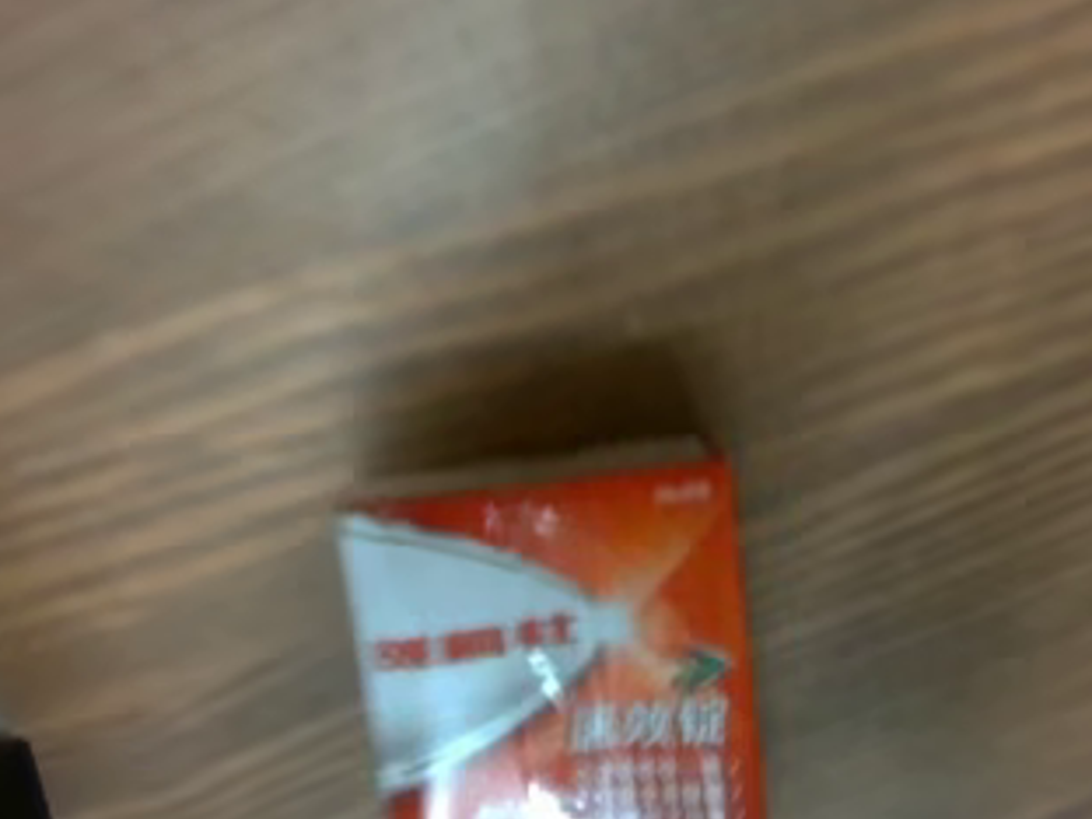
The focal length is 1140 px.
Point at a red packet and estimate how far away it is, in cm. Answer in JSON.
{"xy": [544, 579], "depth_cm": 20.1}
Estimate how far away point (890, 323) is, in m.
0.226
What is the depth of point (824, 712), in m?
0.241
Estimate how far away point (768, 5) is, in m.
0.216
